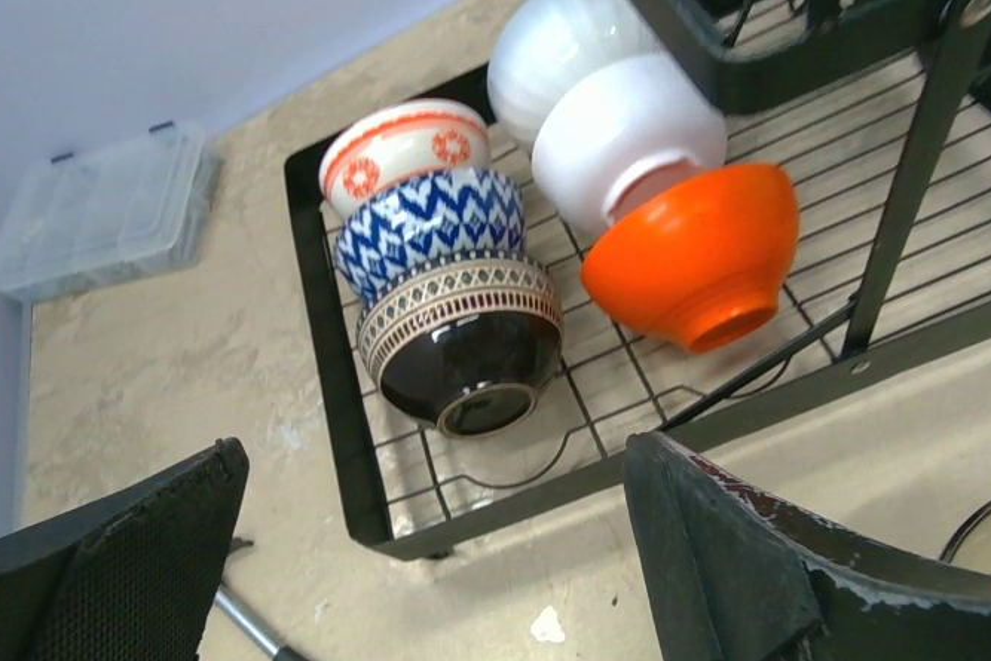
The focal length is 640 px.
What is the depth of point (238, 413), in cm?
44.9
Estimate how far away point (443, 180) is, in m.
0.327
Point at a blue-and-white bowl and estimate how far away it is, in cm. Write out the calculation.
Pixel: (449, 213)
Edge pixels: (334, 261), (520, 196)
Span in pixels = sqrt((520 - 334)**2 + (261 - 196)**2) = 197 px
Actual span ~ 10.9 cm
Distance from the camera = focal length * actual span / span in pixels = 640 * 10.9 / 197 = 35.4 cm
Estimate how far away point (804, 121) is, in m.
0.414
